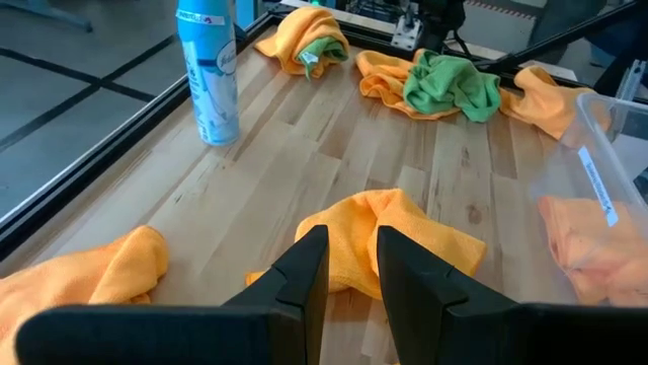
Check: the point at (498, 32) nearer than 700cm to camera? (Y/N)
Y
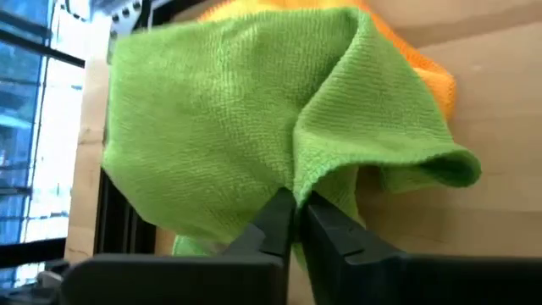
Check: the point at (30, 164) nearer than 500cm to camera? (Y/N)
Y
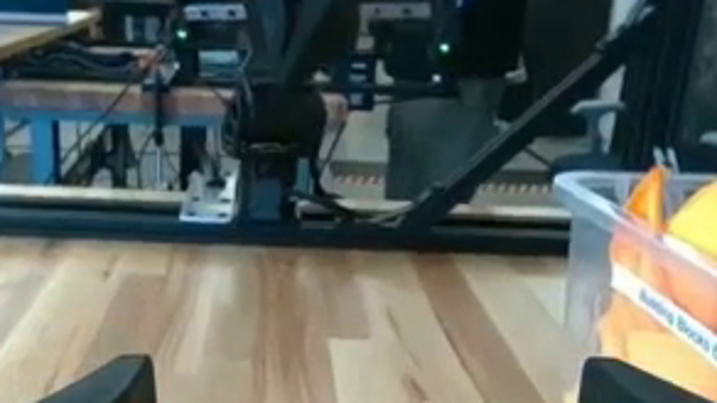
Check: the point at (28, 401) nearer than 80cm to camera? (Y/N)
Y
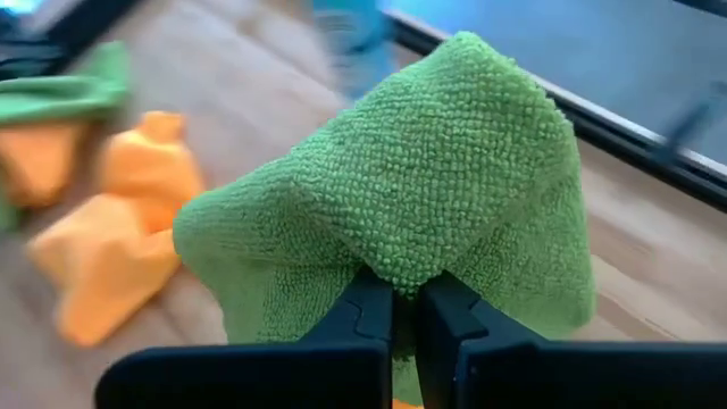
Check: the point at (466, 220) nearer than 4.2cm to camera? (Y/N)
N
